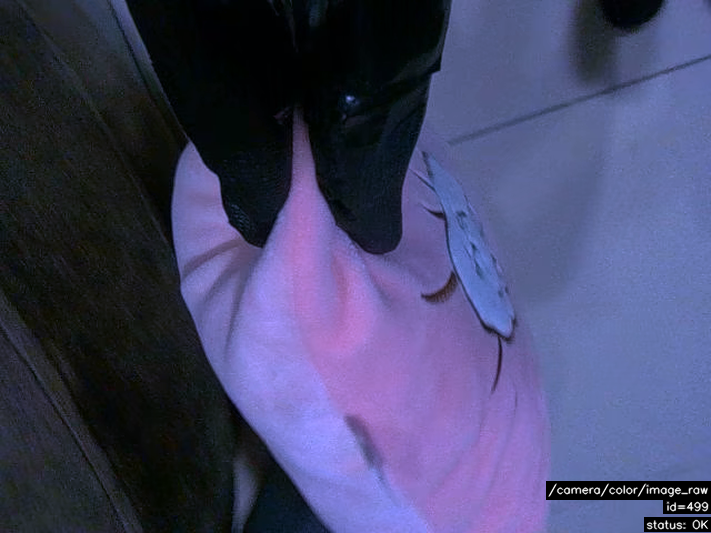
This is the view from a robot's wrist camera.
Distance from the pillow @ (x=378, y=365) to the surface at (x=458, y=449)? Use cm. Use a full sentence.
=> From the surface at (x=458, y=449) to the pillow @ (x=378, y=365) it is 5.8 cm.
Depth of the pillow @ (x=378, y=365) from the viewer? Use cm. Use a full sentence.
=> In camera coordinates, the pillow @ (x=378, y=365) has a depth of 9.7 cm.
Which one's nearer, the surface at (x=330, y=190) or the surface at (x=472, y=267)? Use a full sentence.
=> The nearer to the camera, of the surface at (x=330, y=190) and the surface at (x=472, y=267), is the surface at (x=330, y=190).
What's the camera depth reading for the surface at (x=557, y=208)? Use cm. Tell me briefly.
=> The surface at (x=557, y=208) is at a depth of 52.0 cm.
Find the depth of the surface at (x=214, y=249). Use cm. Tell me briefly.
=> The surface at (x=214, y=249) sits 11.0 cm from the camera.
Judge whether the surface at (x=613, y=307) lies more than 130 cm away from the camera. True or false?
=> false
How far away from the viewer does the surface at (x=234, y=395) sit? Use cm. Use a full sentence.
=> In camera coordinates, the surface at (x=234, y=395) has a depth of 10.2 cm.
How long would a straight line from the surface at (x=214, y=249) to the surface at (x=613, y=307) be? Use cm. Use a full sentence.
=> The distance from the surface at (x=214, y=249) to the surface at (x=613, y=307) is 58.1 cm.
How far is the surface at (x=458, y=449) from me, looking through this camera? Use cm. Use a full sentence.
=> Relative to the camera, the surface at (x=458, y=449) sits at a depth of 13.5 cm.
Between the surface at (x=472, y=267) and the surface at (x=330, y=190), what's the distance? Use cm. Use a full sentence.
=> The real-world distance between the surface at (x=472, y=267) and the surface at (x=330, y=190) is approximately 10.6 cm.
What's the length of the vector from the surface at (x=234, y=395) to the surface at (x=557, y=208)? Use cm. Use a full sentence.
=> The surface at (x=557, y=208) lies at a distance from the surface at (x=234, y=395) of about 50.2 cm.
